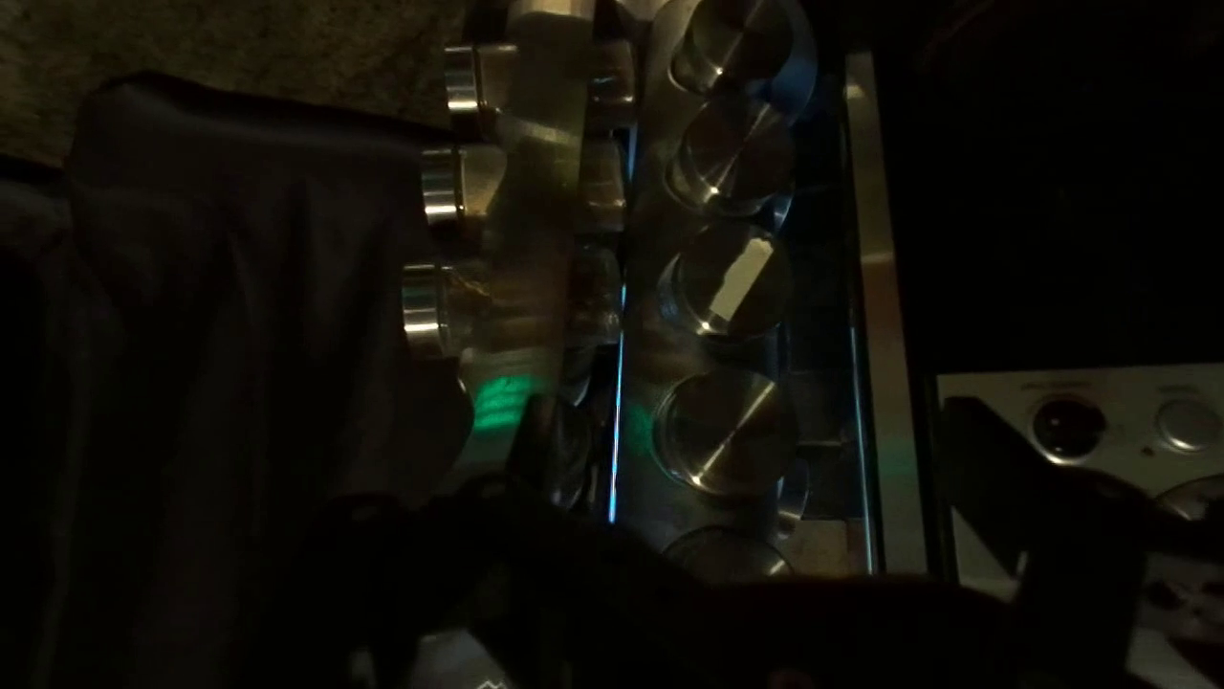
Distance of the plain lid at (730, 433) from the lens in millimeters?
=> about 238 millimetres
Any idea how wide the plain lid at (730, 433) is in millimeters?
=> about 49 millimetres
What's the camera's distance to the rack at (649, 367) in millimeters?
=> about 276 millimetres
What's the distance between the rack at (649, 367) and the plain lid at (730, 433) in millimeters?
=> about 50 millimetres
